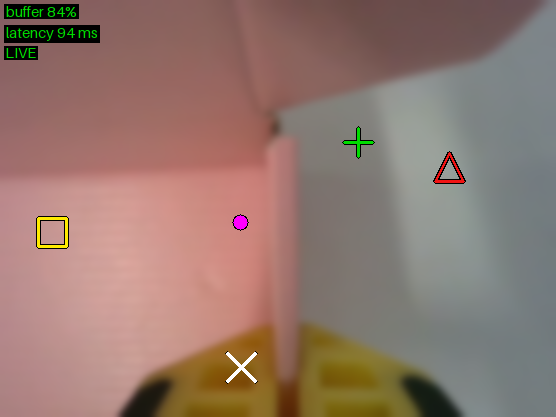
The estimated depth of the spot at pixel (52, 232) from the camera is 0.110 m.
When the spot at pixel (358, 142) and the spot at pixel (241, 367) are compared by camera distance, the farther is the spot at pixel (358, 142).
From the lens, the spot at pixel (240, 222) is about 0.110 m away.
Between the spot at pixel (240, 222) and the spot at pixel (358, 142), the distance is 0.049 m.
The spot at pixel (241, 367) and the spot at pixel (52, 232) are 0.081 m apart.
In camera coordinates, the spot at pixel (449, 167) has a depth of 0.119 m.
